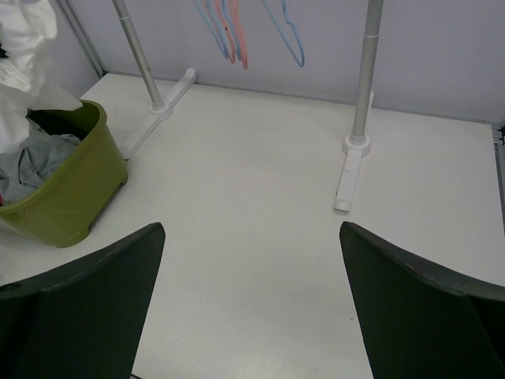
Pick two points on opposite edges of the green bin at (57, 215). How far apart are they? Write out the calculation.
True size ≈ 28.1 cm
Opposite edges: (45, 243), (96, 103)
Size in pixels = √((96 − 45)² + (243 − 103)²) = 149 px
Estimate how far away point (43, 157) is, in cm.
55.2
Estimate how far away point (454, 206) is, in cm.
57.1
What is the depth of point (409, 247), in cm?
53.1
